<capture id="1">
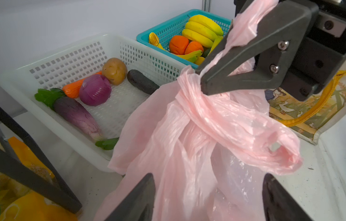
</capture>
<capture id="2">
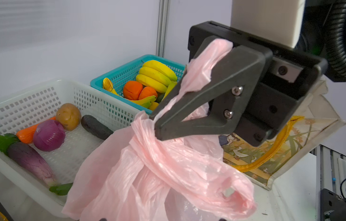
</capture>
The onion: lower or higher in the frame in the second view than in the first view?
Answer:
lower
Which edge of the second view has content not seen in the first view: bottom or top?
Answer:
top
